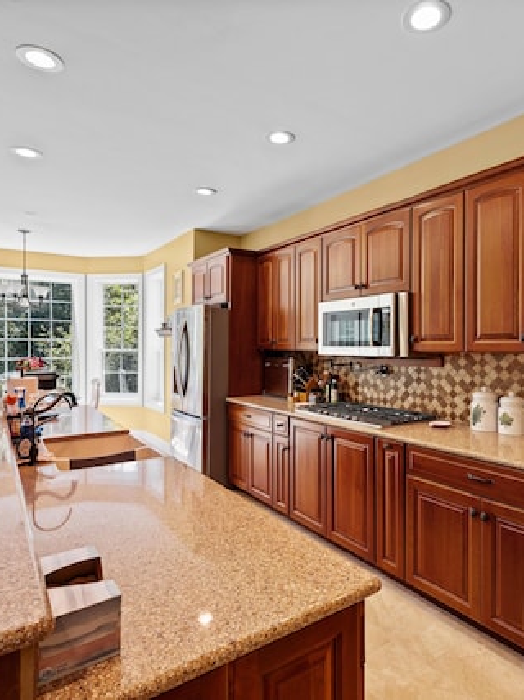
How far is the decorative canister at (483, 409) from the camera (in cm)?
265.6
